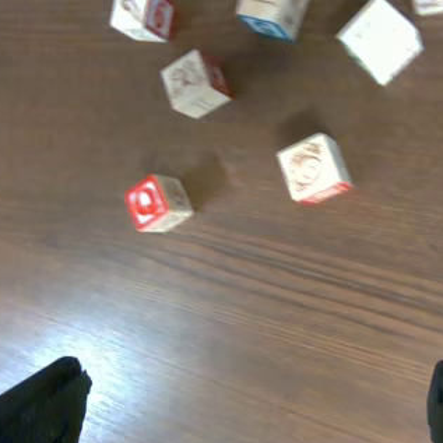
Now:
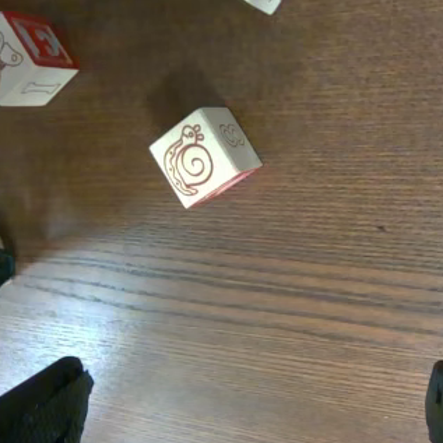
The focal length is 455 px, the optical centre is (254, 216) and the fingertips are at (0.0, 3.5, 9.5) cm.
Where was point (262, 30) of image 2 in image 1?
[372, 95]
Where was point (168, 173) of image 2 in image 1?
[287, 173]
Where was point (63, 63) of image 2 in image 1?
[224, 91]
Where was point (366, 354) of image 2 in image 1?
[403, 347]
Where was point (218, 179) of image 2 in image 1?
[323, 184]
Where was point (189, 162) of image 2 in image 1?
[304, 167]
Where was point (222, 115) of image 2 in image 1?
[333, 143]
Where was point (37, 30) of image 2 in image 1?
[213, 66]
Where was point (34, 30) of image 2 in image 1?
[211, 65]
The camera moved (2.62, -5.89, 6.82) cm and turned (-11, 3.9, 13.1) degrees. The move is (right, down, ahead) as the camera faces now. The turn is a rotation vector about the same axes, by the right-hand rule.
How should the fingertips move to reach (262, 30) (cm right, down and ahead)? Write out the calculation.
Same point in image 1: (372, 95)
Lens distortion: small
Without the rotation = (372, 95) rotated by (11, -3.9, -13.1) degrees = (305, -24)
Parallax in y = -24 − 30 = -54 px
Pixels from centre = -24 − 216 = -240 px
Depth = (focal length × move down − pixels from centre × move ahead) ÷ parallax = (455 × (-5.89) − (-240) × 6.82) ÷ (-54) = (-2679.95 − (-1636.8)) ÷ (-54) = -1043.15 ÷ (-54) = 19.3 cm
Right of the camera = (x − centre x) × depth ÷ focal length = (262 − 254) × 19.3 ÷ 455 = 0.3 cm
Down from the camera = (y − centre y) × depth ÷ focal length = (30 − 216) × 19.3 ÷ 455 = -7.9 cm
Offset = (right, down, depth) − fingertips = (0.3, -7.9, 19.3) − (0.0, 3.5, 9.5) = (0.3, -11.4, 9.8) cm
Would closing now pinch that exact spot? no
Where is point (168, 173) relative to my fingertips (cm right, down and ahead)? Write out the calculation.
Same point in image 1: (287, 173)
Lens distortion: small
Without the rotation = (287, 173) rotated by (11, -3.9, -13.1) degrees = (236, 80)
Parallax in y = 80 − 173 = -93 px
Pixels from centre = 80 − 216 = -136 px
Depth = (focal length × move down − pixels from centre × move ahead) ÷ parallax = (455 × (-5.89) − (-136) × 6.82) ÷ (-93) = (-2679.95 − (-927.52)) ÷ (-93) = -1752.43 ÷ (-93) = 18.8 cm
Right of the camera = (x − centre x) × depth ÷ focal length = (168 − 254) × 18.8 ÷ 455 = -3.6 cm
Down from the camera = (y − centre y) × depth ÷ focal length = (173 − 216) × 18.8 ÷ 455 = -1.8 cm
Offset = (right, down, depth) − fingertips = (-3.6, -1.8, 18.8) − (0.0, 3.5, 9.5) = (-3.6, -5.3, 9.3) cm
Would closing now pinch that exact spot? no
